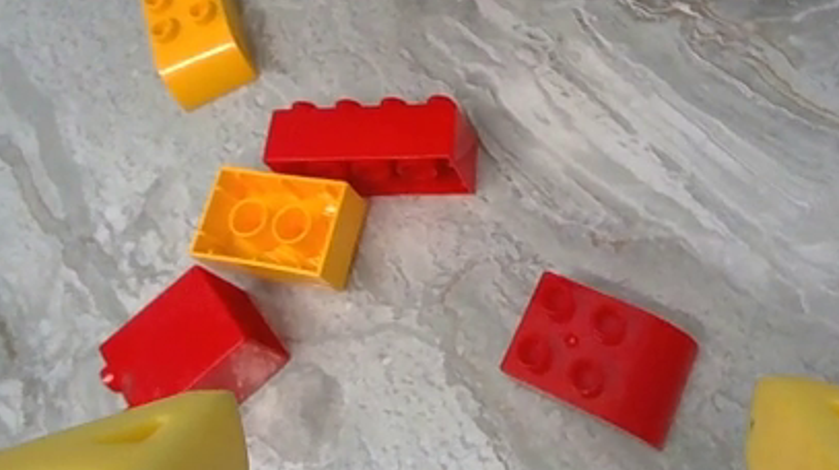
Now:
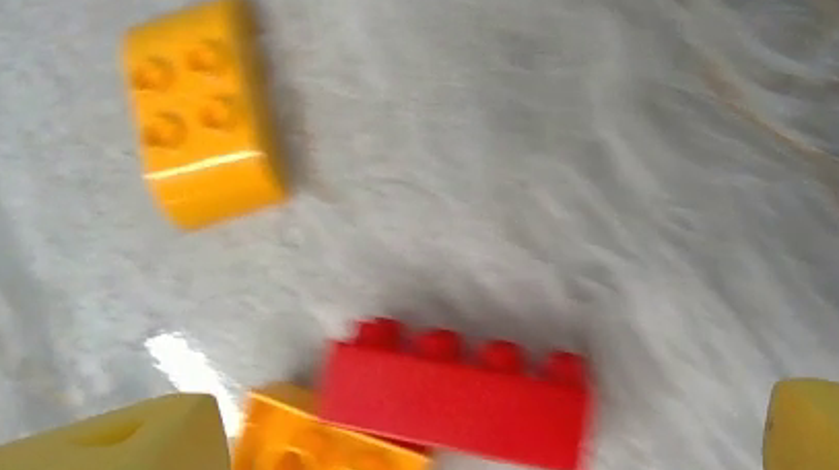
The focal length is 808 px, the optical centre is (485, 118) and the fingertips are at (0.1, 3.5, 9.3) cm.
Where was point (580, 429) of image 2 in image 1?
[454, 137]
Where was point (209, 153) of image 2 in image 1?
[199, 48]
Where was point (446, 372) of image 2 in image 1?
[351, 118]
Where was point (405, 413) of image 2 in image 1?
[324, 145]
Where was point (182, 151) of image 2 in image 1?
[178, 43]
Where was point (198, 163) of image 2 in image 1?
[193, 58]
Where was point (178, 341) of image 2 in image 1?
[176, 183]
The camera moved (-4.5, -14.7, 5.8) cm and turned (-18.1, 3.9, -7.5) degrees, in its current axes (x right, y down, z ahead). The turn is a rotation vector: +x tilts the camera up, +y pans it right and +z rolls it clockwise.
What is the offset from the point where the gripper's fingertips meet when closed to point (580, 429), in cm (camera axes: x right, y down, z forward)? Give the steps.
In image 1: (454, 137)
Lens distortion: small
Corrected for the turn = (454, 137) rotated by (18.1, -3.9, 7.5) degrees = (411, -133)
Disparity in y = -133 - 429 = -562 px
Pixels from centre = -133 - 118 = -251 px
Depth = (focal length * move down - pixels from centre * move ahead) / disparity = (808 * (-14.7) - (-251) * 5.8) / (-562) = (-11877.6 - (-1455.8)) / (-562) = -10421.8 / (-562) = 18.5 cm
Right of the camera = (x - centre x) * depth / focal length = (580 - 485) * 18.5 / 808 = 2.2 cm
Down from the camera = (y - centre y) * depth / focal length = (429 - 118) * 18.5 / 808 = 7.1 cm
From the fingertips = (right, down, depth) - fingertips = (2.2, 7.1, 18.5) - (0.1, 3.5, 9.3) = (2.1, 3.6, 9.2) cm
If I closed now, would that point be between the fingertips? no
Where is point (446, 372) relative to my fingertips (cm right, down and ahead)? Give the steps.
In image 1: (351, 118)
Lens distortion: small
Corrected for the turn = (351, 118) rotated by (18.1, -3.9, 7.5) degrees = (303, -171)
Disparity in y = -171 - 372 = -543 px
Pixels from centre = -171 - 118 = -289 px
Depth = (focal length * move down - pixels from centre * move ahead) / disparity = (808 * (-14.7) - (-289) * 5.8) / (-543) = (-11877.6 - (-1676.2)) / (-543) = -10201.4 / (-543) = 18.8 cm
Right of the camera = (x - centre x) * depth / focal length = (446 - 485) * 18.8 / 808 = -0.9 cm
Down from the camera = (y - centre y) * depth / focal length = (372 - 118) * 18.8 / 808 = 5.9 cm
From the fingertips = (right, down, depth) - fingertips = (-0.9, 5.9, 18.8) - (0.1, 3.5, 9.3) = (-1.0, 2.4, 9.5) cm
If I closed now, would that point be between the fingertips? no
